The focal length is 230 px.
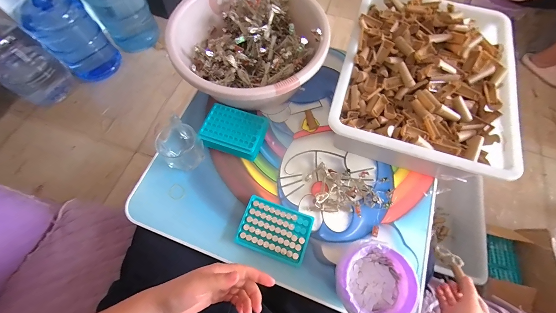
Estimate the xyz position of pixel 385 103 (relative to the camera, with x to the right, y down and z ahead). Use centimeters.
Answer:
(21.4, -10.6, 46.5)

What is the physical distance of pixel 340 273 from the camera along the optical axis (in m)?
0.374

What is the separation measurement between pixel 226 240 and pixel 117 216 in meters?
0.285

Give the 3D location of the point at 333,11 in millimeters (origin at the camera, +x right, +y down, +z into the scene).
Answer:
(360, -934, 1506)

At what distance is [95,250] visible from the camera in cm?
50.6

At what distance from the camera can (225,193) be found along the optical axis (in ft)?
1.589

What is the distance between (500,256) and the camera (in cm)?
80.6

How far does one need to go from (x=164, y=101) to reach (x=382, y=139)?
1167mm

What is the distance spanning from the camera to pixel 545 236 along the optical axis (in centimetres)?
73.9

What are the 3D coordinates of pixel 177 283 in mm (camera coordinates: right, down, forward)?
(-131, 165, 306)

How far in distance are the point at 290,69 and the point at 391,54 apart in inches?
8.10

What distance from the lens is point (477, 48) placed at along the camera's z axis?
46.0cm

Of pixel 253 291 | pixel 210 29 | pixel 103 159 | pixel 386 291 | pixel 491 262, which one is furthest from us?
pixel 103 159

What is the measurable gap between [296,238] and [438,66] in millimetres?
414

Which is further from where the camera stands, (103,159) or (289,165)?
(103,159)

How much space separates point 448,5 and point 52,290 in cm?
101.6

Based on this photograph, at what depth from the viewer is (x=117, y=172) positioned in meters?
1.026

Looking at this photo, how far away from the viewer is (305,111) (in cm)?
55.9

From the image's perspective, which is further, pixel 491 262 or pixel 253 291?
pixel 491 262

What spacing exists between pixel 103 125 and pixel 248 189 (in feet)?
3.271

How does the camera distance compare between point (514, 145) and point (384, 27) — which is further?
point (384, 27)

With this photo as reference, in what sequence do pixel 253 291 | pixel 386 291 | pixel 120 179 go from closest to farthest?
pixel 253 291
pixel 386 291
pixel 120 179

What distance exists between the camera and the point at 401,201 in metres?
0.485
